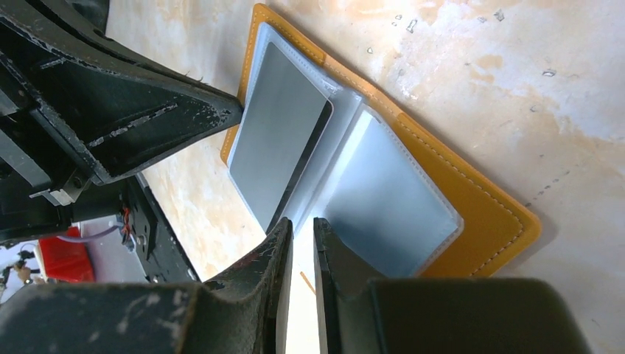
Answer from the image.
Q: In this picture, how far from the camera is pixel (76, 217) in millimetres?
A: Looks like 361 millimetres.
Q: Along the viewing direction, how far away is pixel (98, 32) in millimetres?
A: Depth: 164 millimetres.
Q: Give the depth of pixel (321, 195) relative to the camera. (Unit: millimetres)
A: It's 152 millimetres away.
